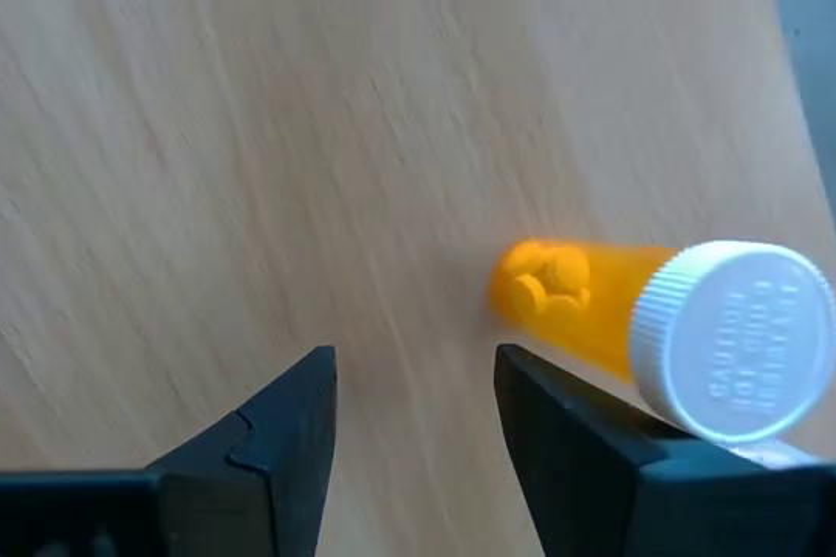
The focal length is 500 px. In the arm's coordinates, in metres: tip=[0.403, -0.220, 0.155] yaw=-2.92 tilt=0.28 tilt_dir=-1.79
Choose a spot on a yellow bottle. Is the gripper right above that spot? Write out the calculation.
Yellow bottle: pixel (702, 319)
Spot straight below the gripper: (413, 351)
Offset right in the image ≈ 0.022 m
Offset up in the image ≈ 0.020 m
Image right, in the arm's axes = (cos(yaw), sin(yaw)) = (cos(-2.92), sin(-2.92)) = (-0.976, -0.220)
Image up, in the arm's axes = (-sin(yaw), cos(yaw)) = (0.220, -0.976)
Move = offset right * image right + offset up * image up = 0.022 * (-0.976, -0.220) + 0.020 * (0.220, -0.976) = (-0.017, -0.024) m
Goal = tip + move = (0.403, -0.220) + (-0.017, -0.024) = (0.386, -0.244) m
Distance to move = sqrt((-0.017)^2 + (-0.024)^2) = 0.029 m
Lined up (within 0.02 m)? 0.029 >= 0.02, so no
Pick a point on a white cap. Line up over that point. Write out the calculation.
White cap: pixel (736, 327)
Spot straight below the gripper: (413, 351)
Offset right in the image ≈ 0.027 m
Offset up in the image ≈ 0.019 m
Image right, in the arm's axes = (cos(yaw), sin(yaw)) = (cos(-2.92), sin(-2.92)) = (-0.976, -0.220)
Image up, in the arm's axes = (-sin(yaw), cos(yaw)) = (0.220, -0.976)
Move = offset right * image right + offset up * image up = 0.027 * (-0.976, -0.220) + 0.019 * (0.220, -0.976) = (-0.022, -0.024) m
Goal = tip + move = (0.403, -0.220) + (-0.022, -0.024) = (0.381, -0.244) m
Distance to move = sqrt((-0.022)^2 + (-0.024)^2) = 0.033 m
Lined up before the move (within 0.02 m)? 0.033 >= 0.02, so no
